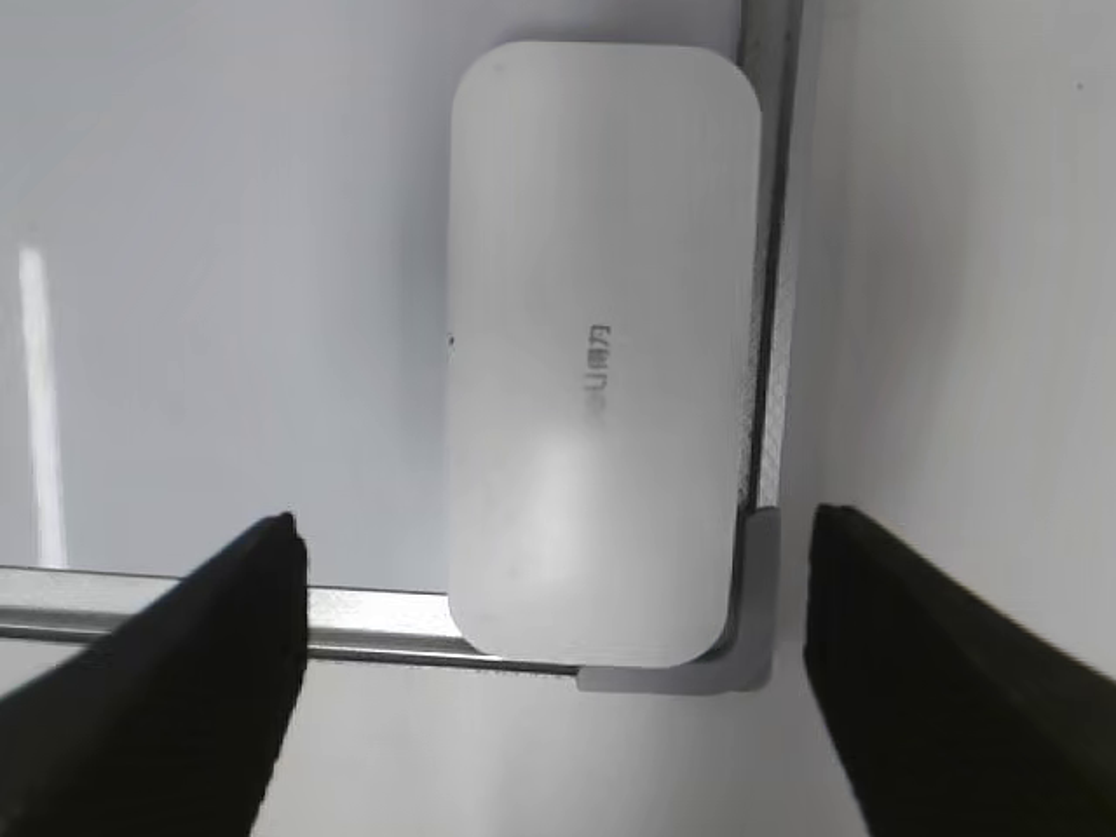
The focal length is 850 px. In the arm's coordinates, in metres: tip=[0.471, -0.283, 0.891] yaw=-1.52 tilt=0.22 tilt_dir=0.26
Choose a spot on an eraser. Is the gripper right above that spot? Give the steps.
Eraser: pixel (600, 351)
Where the gripper would land: (561, 444)
Gap right in the image ≈ 0.008 m
Gap up in the image ≈ 0.021 m
Image right, in the arm's axes = (cos(yaw), sin(yaw)) = (cos(-1.52), sin(-1.52)) = (0.051, -0.999)
Image up, in the arm's axes = (-sin(yaw), cos(yaw)) = (0.999, 0.051)
Move = gap right × image right + gap up × image up = 0.008 × (0.051, -0.999) + 0.021 × (0.999, 0.051) = (0.021, -0.007) m
Goal = tip + move = (0.471, -0.283) + (0.021, -0.007) = (0.492, -0.290) m
Length of the move = √(0.021² + (-0.007)²) = 0.022 m
Lined up (within 0.02 m)? 0.022 ≥ 0.02, so no
